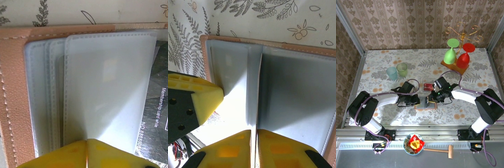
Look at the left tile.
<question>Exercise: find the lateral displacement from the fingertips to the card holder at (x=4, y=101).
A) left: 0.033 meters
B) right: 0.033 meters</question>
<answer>A</answer>
